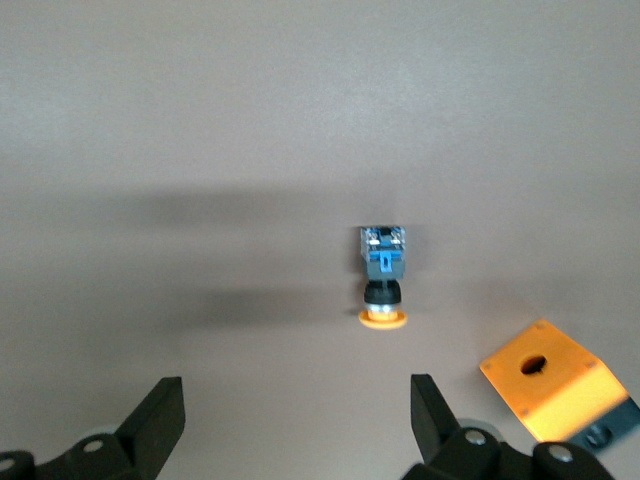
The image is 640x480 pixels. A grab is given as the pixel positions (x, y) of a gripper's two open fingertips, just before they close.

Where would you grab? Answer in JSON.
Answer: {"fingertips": [[349, 270], [410, 267]]}

